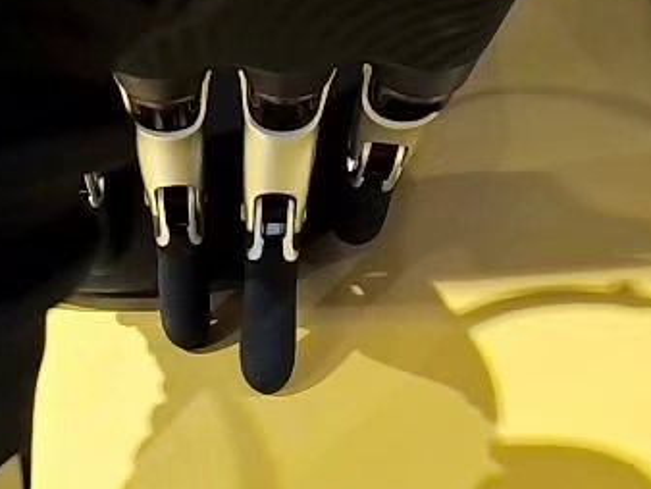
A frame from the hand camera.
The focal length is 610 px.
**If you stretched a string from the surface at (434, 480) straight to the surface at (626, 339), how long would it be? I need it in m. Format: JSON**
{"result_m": 0.057}

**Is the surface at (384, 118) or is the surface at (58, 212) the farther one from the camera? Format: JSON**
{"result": "surface at (384, 118)"}

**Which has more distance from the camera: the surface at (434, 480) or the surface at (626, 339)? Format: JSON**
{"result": "surface at (626, 339)"}

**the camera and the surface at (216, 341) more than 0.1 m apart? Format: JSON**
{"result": true}

